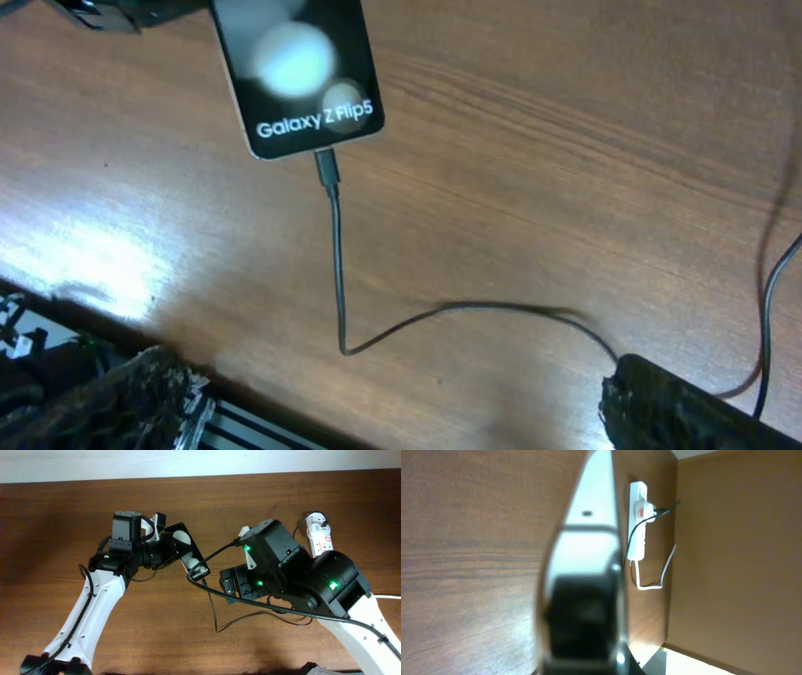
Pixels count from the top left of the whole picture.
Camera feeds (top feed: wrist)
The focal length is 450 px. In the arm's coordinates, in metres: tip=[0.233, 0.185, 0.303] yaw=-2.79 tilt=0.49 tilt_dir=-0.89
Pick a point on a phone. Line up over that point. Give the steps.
Phone: at (298, 56)
Where the gripper would land: (461, 260)
Gap right in the image: about -0.067 m
Gap up in the image: about 0.110 m
Image right, in the arm's axes = (cos(yaw), sin(yaw)) = (cos(-2.79), sin(-2.79)) = (-0.939, -0.344)
Image up, in the arm's axes = (-sin(yaw), cos(yaw)) = (0.344, -0.939)
Move = gap right * image right + gap up * image up = -0.067 * (-0.939, -0.344) + 0.110 * (0.344, -0.939) = (0.101, -0.080) m
New position = tip + move = (0.233, 0.185) + (0.101, -0.080) = (0.334, 0.105) m
Length of the move = sqrt(0.101^2 + (-0.080)^2) = 0.129 m
Lined up already (within 0.02 m)? 0.129 >= 0.02, so no
